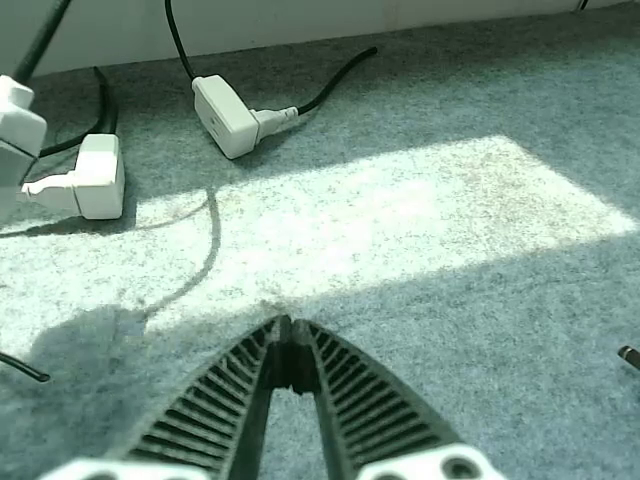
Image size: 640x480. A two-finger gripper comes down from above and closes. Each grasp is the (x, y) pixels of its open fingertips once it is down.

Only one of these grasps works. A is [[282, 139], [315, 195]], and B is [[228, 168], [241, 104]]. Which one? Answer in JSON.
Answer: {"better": "B", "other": "misses"}

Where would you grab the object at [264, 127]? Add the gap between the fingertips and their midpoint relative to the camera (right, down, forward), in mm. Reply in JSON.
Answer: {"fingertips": [[190, 116], [307, 116]], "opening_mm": 83, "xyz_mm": [-58, -88, 320]}

